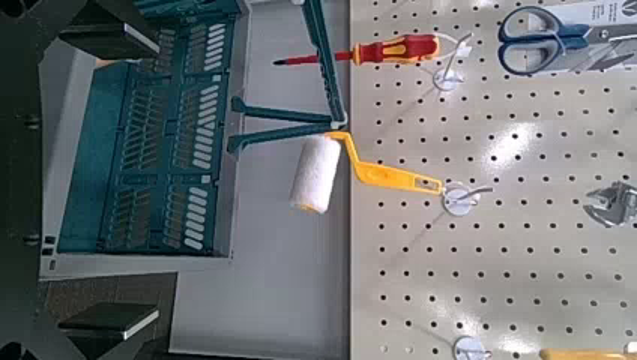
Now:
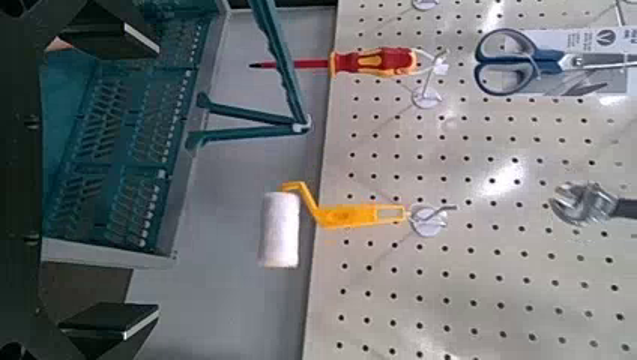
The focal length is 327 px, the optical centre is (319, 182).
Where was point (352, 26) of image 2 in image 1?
[366, 10]
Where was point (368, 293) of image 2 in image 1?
[407, 273]
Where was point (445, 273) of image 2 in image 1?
[478, 249]
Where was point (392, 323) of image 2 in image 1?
[432, 299]
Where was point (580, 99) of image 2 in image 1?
[603, 70]
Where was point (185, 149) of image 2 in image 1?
[228, 153]
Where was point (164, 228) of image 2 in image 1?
[218, 231]
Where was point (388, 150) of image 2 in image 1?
[414, 135]
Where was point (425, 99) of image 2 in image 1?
[447, 81]
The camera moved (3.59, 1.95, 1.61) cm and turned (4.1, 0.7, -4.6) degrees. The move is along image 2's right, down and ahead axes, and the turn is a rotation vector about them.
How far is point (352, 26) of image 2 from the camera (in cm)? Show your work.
Match in image 1: (366, 10)
Lens distortion: small
With the camera's turn undone = (366, 10) rotated by (-4.1, -0.7, 4.6) degrees = (373, 43)
Disparity in x = 373 - 352 = 21 px
Pixels from centre = 373 - 319 = 54 px
Depth = (focal length * move right - pixels from centre * move ahead) / disparity = (327 * 3.59 - 54 * 1.61) / 21 = (1173.93 - 86.94) / 21 = 1086.99 / 21 = 51.8 cm
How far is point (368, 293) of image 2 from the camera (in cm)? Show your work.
Match in image 1: (407, 273)
Lens distortion: small
With the camera's turn undone = (407, 273) rotated by (-4.1, -0.7, 4.6) degrees = (396, 305)
Disparity in x = 396 - 368 = 28 px
Pixels from centre = 396 - 319 = 77 px
Depth = (focal length * move right - pixels from centre * move ahead) / disparity = (327 * 3.59 - 77 * 1.61) / 28 = (1173.93 - 123.97) / 28 = 1049.96 / 28 = 37.5 cm
